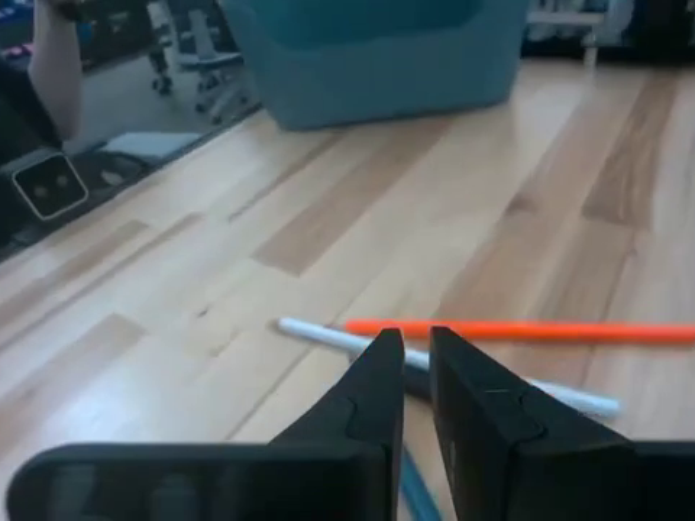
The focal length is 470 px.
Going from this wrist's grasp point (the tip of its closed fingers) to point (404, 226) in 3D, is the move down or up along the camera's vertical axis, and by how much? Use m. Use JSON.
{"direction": "up", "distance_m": 0.041}

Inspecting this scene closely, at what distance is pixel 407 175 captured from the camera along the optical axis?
1.184ft

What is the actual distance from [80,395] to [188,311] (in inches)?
2.69

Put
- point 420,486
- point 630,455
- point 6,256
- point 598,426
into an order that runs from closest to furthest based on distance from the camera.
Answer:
1. point 630,455
2. point 598,426
3. point 420,486
4. point 6,256

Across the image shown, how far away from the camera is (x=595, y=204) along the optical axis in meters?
0.29

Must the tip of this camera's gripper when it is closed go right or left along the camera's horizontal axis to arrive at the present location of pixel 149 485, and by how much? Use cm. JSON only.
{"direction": "left", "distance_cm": 3.1}

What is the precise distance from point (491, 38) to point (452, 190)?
0.15 metres

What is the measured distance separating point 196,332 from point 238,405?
0.205 ft

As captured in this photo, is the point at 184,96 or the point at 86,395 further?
the point at 184,96

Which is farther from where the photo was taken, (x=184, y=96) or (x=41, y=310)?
(x=184, y=96)

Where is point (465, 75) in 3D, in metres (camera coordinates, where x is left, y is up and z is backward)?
(-0.103, 0.161, -0.405)

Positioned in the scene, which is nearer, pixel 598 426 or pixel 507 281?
pixel 598 426

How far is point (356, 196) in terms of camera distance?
1.147 feet

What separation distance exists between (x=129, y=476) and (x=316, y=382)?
19.2 cm

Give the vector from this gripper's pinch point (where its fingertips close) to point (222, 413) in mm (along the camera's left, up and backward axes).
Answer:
(73, -51, -110)

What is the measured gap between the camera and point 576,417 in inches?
2.47

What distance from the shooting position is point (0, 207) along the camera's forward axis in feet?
1.28

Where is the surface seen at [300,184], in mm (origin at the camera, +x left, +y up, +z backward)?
(37, 61, -379)

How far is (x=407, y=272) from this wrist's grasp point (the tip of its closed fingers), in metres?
0.17

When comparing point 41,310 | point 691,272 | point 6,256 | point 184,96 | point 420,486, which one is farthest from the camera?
point 184,96

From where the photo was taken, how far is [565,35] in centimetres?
49.9

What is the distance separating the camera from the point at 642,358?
0.20m

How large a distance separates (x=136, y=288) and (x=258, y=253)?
8.0 cm

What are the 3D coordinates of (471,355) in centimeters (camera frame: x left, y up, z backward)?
(-2.3, -1.8, -8.6)

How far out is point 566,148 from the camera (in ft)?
1.15

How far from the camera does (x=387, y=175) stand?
0.37 metres

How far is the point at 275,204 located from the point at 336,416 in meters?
0.31
